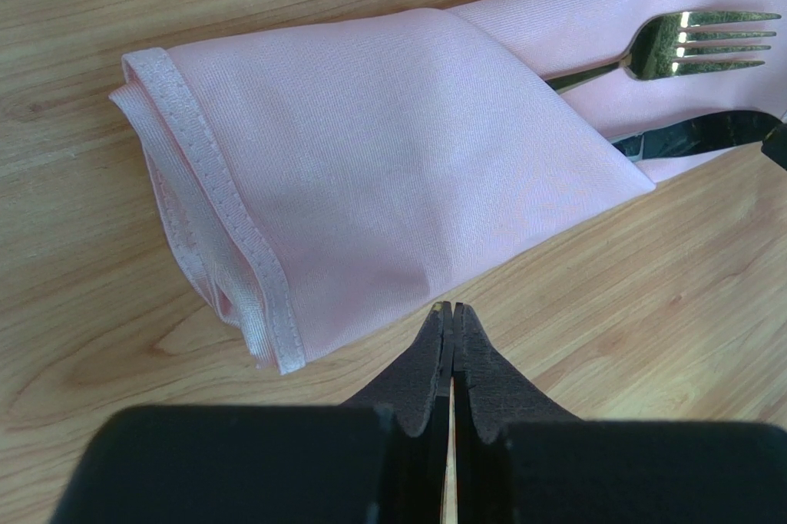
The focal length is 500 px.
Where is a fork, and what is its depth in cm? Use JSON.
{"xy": [672, 45], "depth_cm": 18.0}
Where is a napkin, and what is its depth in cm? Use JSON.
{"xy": [372, 156], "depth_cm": 13.2}
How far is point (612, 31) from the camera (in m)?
0.170
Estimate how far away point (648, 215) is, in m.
0.236
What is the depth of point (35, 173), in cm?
11.3
